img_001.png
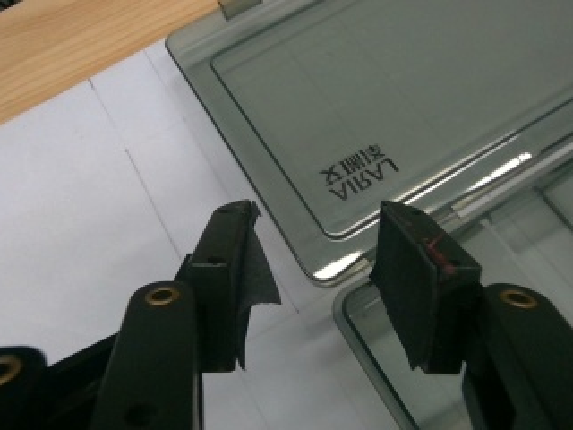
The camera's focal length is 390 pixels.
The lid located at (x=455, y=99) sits 6.9 inches from the camera.
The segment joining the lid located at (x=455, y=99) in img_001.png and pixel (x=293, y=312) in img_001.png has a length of 4.6 inches.
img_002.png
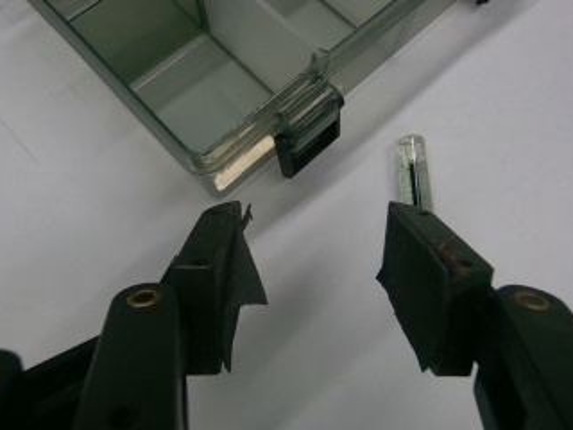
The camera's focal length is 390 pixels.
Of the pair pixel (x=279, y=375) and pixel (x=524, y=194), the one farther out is pixel (x=524, y=194).
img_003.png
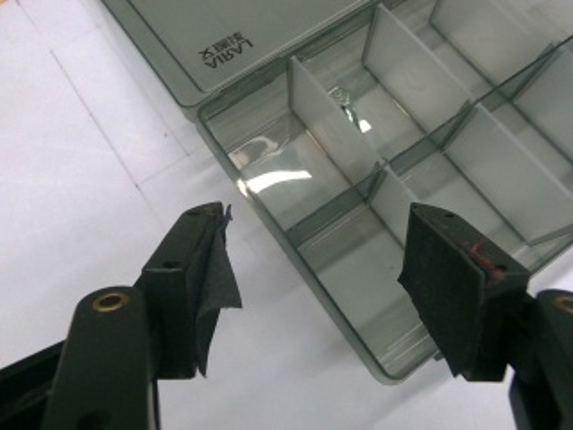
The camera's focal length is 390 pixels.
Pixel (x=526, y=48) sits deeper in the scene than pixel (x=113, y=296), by 4.4 inches.
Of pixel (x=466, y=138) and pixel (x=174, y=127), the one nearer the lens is pixel (x=466, y=138).
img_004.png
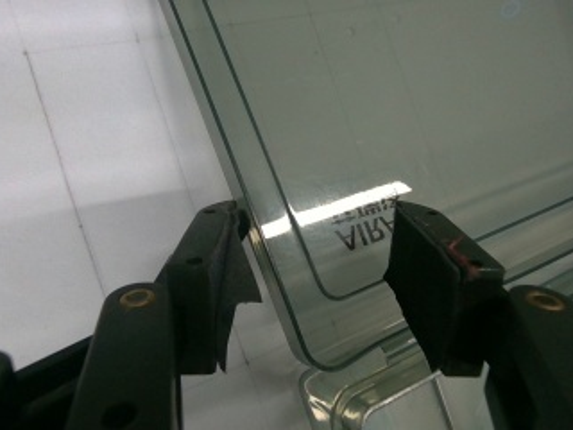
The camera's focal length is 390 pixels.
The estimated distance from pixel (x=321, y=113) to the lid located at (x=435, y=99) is 2.1 inches.
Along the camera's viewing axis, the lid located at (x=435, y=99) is 5.8 inches out.
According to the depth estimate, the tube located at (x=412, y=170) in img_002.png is 5.7 inches from the camera.
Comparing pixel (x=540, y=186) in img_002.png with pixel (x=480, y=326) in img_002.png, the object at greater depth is pixel (x=540, y=186) in img_002.png.
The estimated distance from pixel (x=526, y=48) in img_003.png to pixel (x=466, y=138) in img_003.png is 2.0 inches.
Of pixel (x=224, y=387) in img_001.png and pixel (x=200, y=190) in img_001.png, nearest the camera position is pixel (x=224, y=387) in img_001.png.
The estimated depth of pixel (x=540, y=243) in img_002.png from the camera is 5.7 inches.
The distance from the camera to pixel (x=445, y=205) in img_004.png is 5.4 inches.
